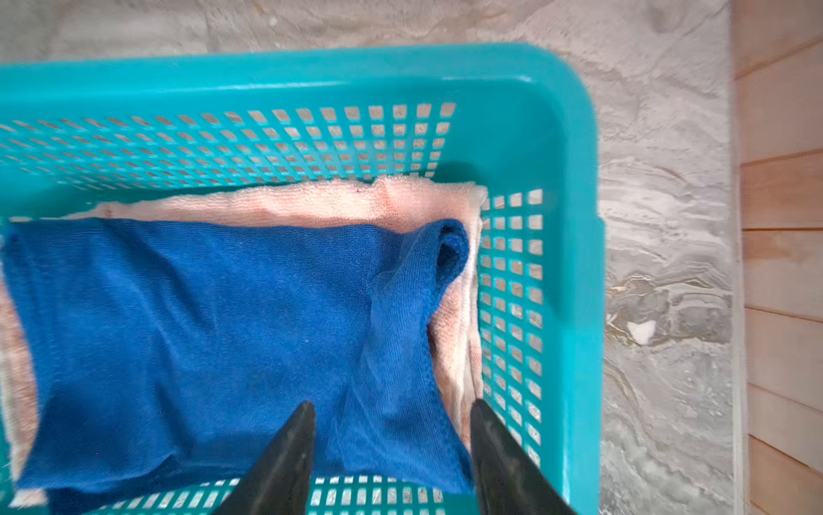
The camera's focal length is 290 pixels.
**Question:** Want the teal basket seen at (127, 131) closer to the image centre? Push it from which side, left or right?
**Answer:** Left

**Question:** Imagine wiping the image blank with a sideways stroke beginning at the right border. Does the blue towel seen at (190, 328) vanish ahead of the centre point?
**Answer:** No

